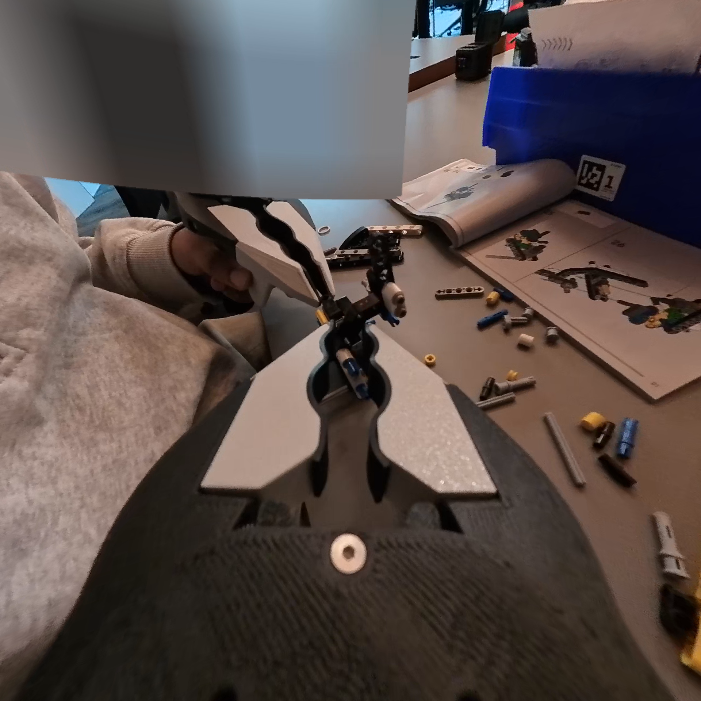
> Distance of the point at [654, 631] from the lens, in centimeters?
Approximately 11 centimeters
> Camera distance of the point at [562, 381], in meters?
Approximately 0.18 meters
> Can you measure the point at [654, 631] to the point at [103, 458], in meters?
Approximately 0.26 meters
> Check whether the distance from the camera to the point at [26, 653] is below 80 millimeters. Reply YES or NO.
NO
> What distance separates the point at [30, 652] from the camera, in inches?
Approximately 4 inches
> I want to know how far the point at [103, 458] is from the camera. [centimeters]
Approximately 16 centimeters
